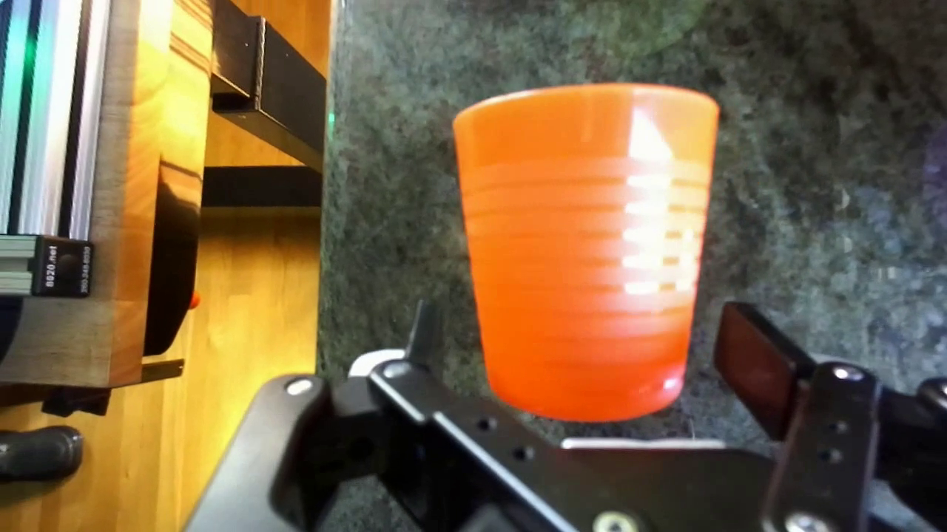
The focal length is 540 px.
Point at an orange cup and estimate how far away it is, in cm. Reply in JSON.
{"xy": [587, 156], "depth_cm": 11.9}
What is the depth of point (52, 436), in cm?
123.0
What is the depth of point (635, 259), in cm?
12.6
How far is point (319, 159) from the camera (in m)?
0.735
